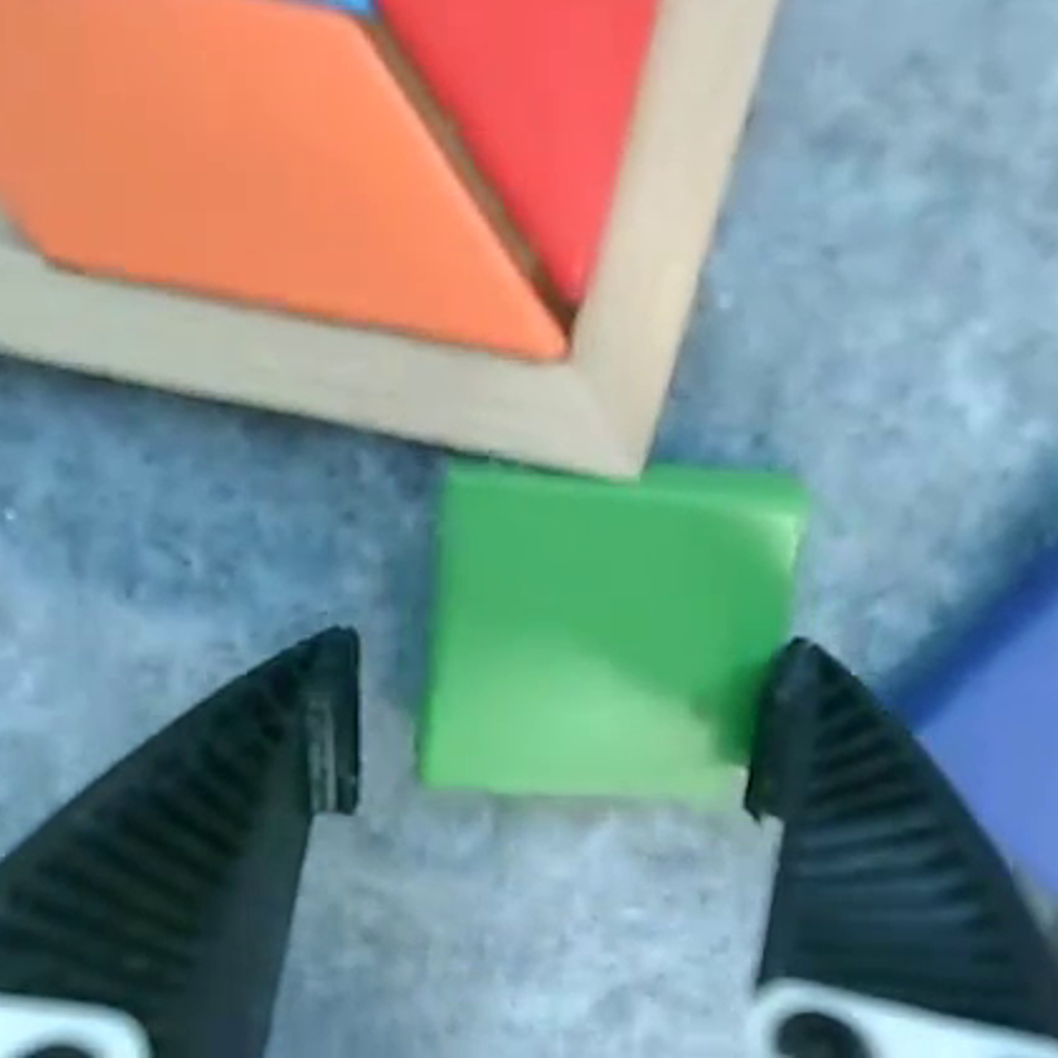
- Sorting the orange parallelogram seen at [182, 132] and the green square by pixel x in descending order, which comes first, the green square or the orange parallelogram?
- the green square
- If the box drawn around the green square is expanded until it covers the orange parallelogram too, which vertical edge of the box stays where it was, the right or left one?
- right
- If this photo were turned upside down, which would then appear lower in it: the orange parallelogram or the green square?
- the orange parallelogram
